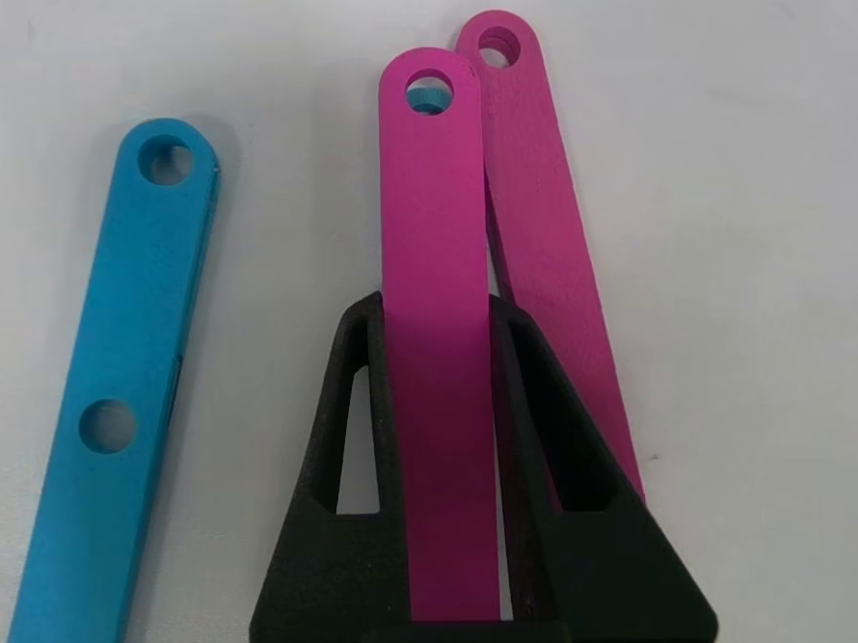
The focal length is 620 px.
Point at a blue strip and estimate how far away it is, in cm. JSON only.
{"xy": [115, 404], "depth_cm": 11.8}
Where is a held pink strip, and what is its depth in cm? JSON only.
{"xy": [439, 337], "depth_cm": 11.0}
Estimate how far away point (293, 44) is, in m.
0.13
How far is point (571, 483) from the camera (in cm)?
9.1
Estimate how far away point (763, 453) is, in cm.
13.6
